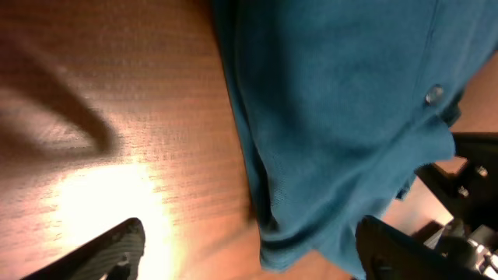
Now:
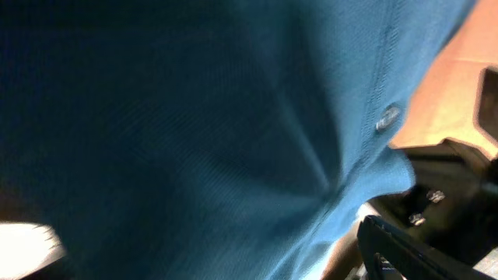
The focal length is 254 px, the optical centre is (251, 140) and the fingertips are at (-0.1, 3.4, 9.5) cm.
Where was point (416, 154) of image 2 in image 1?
[467, 137]
